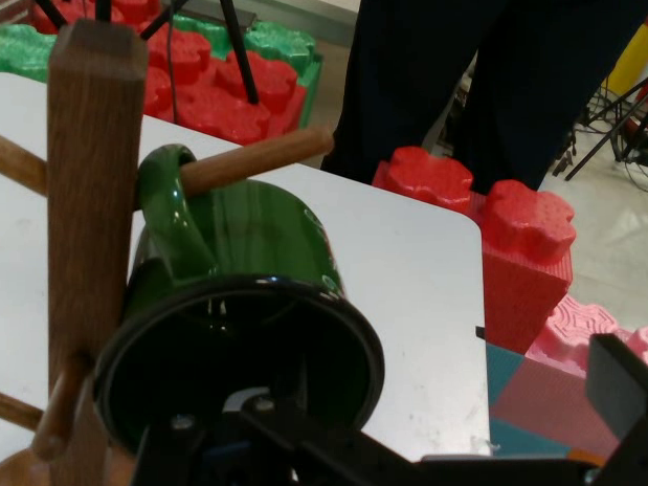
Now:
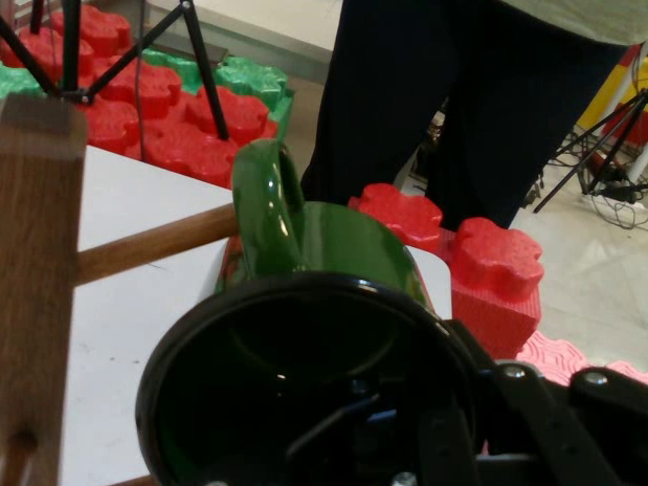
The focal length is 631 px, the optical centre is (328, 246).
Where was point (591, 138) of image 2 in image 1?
[625, 105]
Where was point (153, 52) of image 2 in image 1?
[182, 18]
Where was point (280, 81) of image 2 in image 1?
[308, 45]
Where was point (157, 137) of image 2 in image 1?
[189, 102]
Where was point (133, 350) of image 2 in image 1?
hidden
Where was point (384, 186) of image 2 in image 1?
[414, 149]
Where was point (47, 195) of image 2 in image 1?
[110, 114]
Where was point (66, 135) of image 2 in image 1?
[129, 58]
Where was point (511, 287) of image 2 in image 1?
[543, 249]
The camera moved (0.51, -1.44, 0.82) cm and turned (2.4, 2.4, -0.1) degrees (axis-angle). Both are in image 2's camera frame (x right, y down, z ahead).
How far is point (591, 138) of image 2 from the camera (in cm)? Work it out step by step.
Same point in image 1: (625, 105)
Lens distortion: small
Corrected for the turn = (625, 105) rotated by (-2.4, -2.4, 0.1) degrees = (591, 135)
Disparity in y = 135 - 138 = -3 px, too small to triangulate
Depth ≈ 257.8 cm
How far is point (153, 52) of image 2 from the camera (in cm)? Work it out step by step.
Same point in image 1: (182, 18)
Lens distortion: small
Corrected for the turn = (182, 18) rotated by (-2.4, -2.4, 0.1) degrees = (157, 45)
Disparity in y = 45 - 52 = -7 px, too small to triangulate
Depth ≈ 108.7 cm
